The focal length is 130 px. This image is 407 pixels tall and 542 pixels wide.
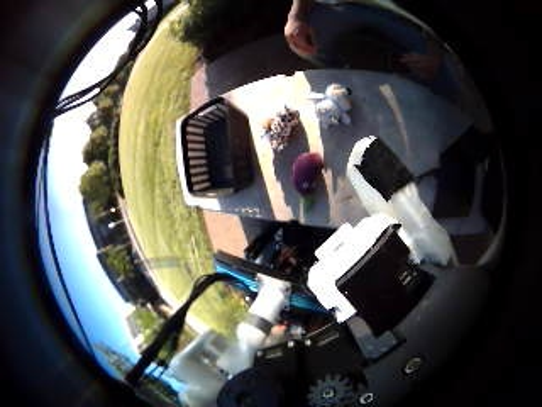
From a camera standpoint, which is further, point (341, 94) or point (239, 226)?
point (239, 226)

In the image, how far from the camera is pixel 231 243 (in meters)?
1.584

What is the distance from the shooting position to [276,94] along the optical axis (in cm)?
39.2

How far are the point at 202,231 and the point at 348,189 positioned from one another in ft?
6.408

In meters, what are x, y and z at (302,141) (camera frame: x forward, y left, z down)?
(0.413, -0.111, -0.201)

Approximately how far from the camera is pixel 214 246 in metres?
1.788

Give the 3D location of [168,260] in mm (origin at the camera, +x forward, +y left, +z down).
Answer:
(1560, 1595, 948)

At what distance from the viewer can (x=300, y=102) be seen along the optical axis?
37.2cm

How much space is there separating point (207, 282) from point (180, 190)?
1874mm

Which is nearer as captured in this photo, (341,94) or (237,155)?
(341,94)

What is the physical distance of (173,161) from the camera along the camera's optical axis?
164.3 cm

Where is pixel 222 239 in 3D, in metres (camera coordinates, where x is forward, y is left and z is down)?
(1.640, 0.642, 0.542)

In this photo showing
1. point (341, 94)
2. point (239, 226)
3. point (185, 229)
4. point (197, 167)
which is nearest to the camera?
point (341, 94)

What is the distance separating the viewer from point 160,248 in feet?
11.194

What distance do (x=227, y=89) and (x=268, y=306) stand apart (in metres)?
1.600

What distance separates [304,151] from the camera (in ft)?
1.381

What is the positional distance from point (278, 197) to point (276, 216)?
0.284 feet

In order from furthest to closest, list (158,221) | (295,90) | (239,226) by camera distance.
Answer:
1. (158,221)
2. (239,226)
3. (295,90)

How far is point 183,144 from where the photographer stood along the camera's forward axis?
481 millimetres

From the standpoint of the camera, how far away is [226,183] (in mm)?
597

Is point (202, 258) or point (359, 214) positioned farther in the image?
point (202, 258)

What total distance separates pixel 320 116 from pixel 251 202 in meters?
0.437

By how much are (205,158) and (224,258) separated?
490 mm
